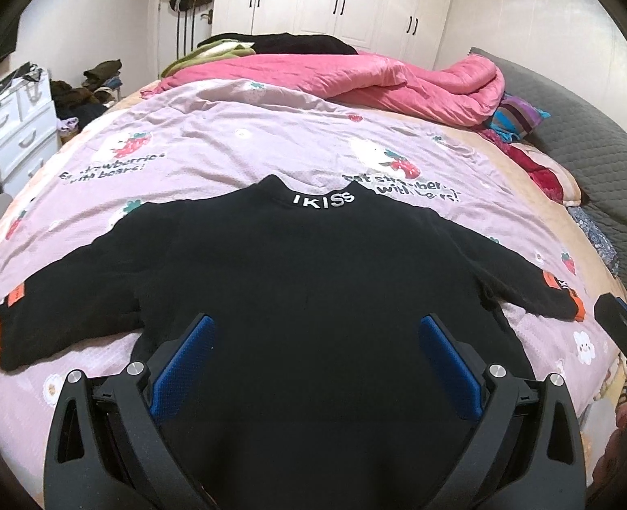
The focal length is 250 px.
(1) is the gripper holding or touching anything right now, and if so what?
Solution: doesn't look like it's holding anything
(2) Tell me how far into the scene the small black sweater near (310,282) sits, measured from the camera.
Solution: Approximately 24.4 cm
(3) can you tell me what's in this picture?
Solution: a black long-sleeved top with orange cuffs is spread out on a bed with a strawberry-print cover, with a pink quilt and some pillows behind it and two blue-padded gripper fingers in front.
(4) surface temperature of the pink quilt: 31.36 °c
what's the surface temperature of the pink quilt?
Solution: 31.36 °c
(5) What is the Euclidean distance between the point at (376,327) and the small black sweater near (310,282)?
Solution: Approximately 7.7 cm
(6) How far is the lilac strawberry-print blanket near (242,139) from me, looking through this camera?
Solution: Approximately 43.0 cm
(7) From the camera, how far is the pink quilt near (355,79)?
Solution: Approximately 69.5 cm
